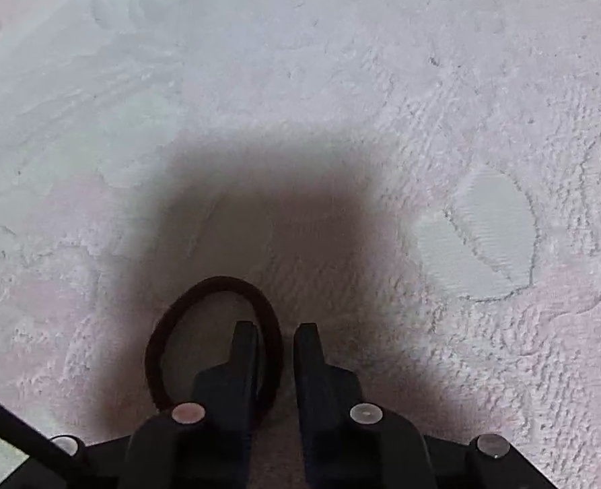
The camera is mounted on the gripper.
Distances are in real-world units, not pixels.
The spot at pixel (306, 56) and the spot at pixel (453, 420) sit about 16.8cm from each other.
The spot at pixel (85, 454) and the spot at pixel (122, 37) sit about 26.1cm from each other.
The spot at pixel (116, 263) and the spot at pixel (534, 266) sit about 15.5cm from each other.
